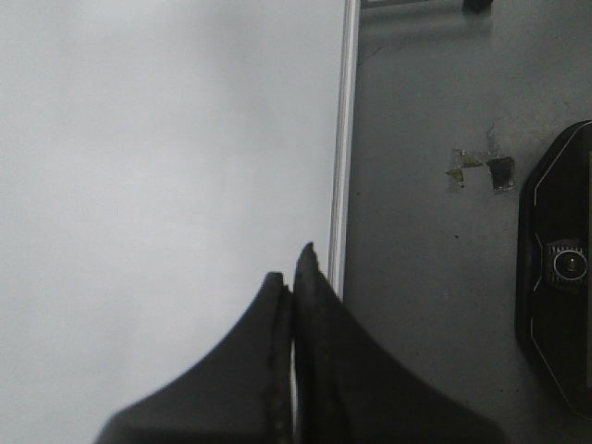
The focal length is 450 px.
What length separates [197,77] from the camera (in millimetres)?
313

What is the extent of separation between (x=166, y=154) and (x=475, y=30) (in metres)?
0.943

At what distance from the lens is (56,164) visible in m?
0.266

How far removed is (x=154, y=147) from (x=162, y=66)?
0.055 m

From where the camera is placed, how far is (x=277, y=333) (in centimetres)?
9.5

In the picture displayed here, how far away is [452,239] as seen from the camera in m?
0.990

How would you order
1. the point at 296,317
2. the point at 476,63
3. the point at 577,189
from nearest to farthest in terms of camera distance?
1. the point at 296,317
2. the point at 577,189
3. the point at 476,63

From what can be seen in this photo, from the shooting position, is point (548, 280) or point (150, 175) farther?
point (548, 280)

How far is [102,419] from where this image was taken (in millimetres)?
276

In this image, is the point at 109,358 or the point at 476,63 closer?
the point at 109,358

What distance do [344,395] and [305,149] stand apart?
0.943ft

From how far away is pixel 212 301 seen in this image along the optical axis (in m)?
0.309

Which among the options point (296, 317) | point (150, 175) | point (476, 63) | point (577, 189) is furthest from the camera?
point (476, 63)

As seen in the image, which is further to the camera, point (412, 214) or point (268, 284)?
point (412, 214)

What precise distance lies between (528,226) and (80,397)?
832 millimetres

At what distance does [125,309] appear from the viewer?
28.5cm

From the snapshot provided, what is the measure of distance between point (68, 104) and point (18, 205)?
0.066 meters

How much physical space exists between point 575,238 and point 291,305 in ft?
2.693

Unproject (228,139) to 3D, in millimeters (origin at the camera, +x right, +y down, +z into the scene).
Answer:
(-48, -44, 321)

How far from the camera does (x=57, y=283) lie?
26.5 centimetres

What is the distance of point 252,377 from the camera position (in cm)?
6.9

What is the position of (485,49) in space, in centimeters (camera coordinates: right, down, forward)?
(41.9, -33.8, 101.7)

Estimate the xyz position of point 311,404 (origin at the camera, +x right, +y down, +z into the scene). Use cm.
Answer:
(0.3, 3.9, 8.8)
